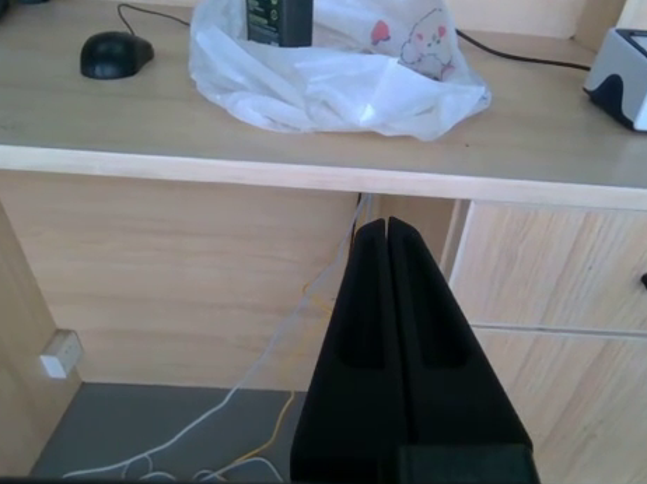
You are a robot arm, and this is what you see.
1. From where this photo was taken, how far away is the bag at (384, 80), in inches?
Approximately 11.1 in
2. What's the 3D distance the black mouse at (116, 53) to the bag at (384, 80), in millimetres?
Approximately 302 mm
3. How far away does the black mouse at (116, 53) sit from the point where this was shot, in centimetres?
Approximately 43.6 cm
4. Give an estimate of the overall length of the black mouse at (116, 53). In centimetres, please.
Approximately 6.8 cm
